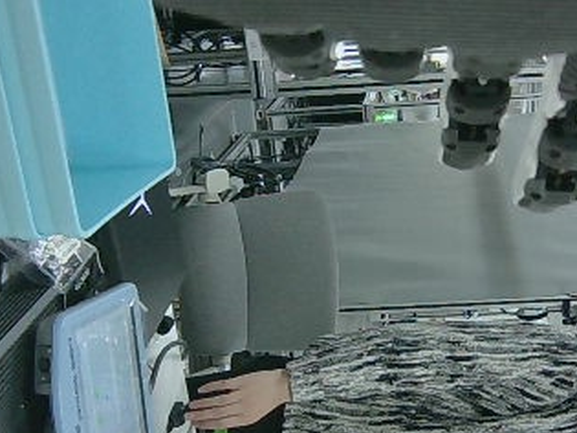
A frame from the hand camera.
nearer to lens (the surface at <431, 382> / the surface at <77, 287>): The surface at <77, 287>
range the surface at <162, 228> to the surface at <94, 70>: 18.4 inches
the surface at <304, 204> vs the surface at <162, 228> closest: The surface at <162, 228>
measured depth of the surface at <8, 342>: 30.6 inches
the surface at <431, 382> to the surface at <304, 204> straight line: 30.7 inches
depth of the surface at <94, 70>: 31.4 inches
camera-to-surface at <39, 393> distance: 31.2 inches
